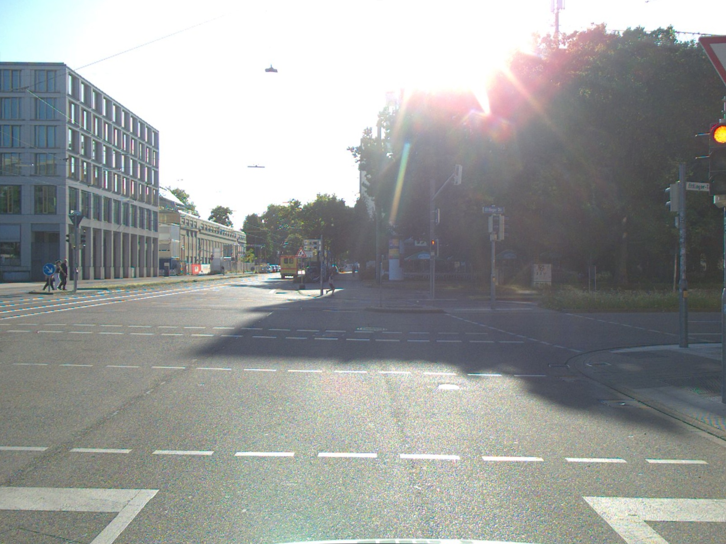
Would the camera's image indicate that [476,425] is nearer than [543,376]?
Yes

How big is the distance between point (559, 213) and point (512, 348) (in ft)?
101

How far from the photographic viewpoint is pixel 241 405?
8454 millimetres

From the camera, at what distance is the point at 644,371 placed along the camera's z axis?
1132cm

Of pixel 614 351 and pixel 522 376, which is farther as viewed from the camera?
pixel 614 351

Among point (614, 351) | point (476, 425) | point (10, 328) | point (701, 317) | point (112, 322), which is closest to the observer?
point (476, 425)

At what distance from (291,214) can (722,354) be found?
67804 millimetres

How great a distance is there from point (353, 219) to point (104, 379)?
68.5 m

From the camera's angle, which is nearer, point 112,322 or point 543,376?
point 543,376

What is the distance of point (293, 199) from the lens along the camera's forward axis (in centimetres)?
7878

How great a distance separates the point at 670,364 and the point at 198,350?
325 inches

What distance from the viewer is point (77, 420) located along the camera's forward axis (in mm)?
7359

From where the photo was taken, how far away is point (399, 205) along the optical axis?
50335 mm

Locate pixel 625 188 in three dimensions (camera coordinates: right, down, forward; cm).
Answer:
(1725, -524, 4769)

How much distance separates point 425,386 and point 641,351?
5.88 meters

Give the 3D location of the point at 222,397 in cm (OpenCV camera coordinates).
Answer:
(-170, 146, 894)

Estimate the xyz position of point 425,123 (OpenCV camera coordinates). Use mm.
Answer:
(3959, -8924, 45960)

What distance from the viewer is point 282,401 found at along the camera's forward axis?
28.5 feet

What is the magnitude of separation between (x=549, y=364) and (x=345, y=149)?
41.1 meters

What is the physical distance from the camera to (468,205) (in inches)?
1750

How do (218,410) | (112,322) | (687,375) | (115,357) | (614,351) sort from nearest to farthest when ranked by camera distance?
1. (218,410)
2. (687,375)
3. (115,357)
4. (614,351)
5. (112,322)

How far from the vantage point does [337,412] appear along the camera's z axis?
8.07 meters

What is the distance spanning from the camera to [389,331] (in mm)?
18286
